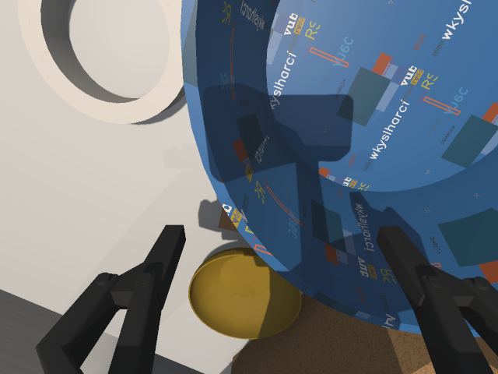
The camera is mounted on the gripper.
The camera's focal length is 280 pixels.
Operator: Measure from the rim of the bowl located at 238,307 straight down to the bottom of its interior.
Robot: 2.7cm
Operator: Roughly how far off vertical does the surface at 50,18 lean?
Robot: 0 deg
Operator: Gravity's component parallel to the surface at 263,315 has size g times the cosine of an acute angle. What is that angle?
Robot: 45 deg
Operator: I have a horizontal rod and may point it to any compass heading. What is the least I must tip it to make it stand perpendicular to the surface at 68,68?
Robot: 0 deg
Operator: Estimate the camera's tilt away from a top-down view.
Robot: 25 deg
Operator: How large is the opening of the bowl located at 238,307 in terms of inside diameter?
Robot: 9.2cm
